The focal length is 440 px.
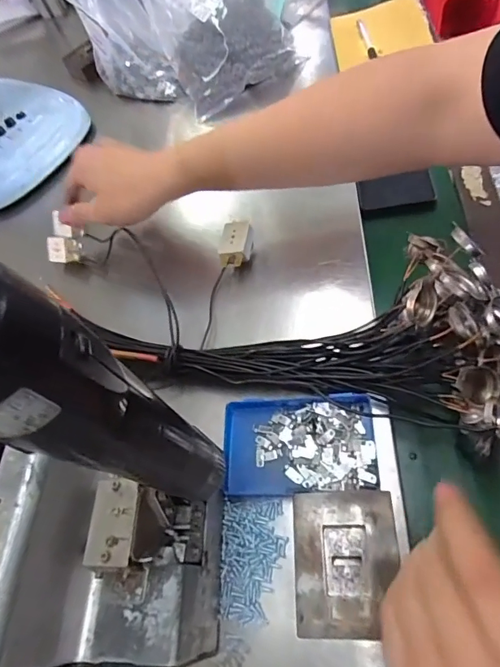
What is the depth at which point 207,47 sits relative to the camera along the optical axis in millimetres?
569

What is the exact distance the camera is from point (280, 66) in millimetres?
582

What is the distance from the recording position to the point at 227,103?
0.570 meters

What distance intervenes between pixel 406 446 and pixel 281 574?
0.433ft

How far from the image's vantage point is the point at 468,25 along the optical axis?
1.554 metres

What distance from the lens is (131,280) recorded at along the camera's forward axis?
506 mm

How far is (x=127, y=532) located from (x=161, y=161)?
0.289 m

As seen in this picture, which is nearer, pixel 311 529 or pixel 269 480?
pixel 311 529

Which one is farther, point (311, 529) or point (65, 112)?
point (65, 112)

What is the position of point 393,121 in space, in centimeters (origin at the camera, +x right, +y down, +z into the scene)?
(10.8, -16.1, 32.0)

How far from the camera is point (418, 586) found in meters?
0.213

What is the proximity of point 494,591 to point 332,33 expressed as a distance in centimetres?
71.8

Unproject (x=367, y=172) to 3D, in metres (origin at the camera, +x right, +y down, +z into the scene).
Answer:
(0.099, -0.138, 0.362)

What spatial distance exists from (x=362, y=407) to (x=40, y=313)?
0.902 ft

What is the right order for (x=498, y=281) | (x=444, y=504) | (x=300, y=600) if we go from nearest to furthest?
(x=444, y=504) → (x=300, y=600) → (x=498, y=281)

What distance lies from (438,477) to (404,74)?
0.979ft

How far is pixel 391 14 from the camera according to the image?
2.115ft

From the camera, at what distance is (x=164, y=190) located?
38.2 centimetres

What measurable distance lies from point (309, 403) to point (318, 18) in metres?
0.629

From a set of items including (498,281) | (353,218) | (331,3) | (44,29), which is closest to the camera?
(498,281)

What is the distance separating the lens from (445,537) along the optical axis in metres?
0.210

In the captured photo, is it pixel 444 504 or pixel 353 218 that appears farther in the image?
pixel 353 218

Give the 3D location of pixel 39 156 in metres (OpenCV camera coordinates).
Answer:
(-0.272, -0.231, 0.557)
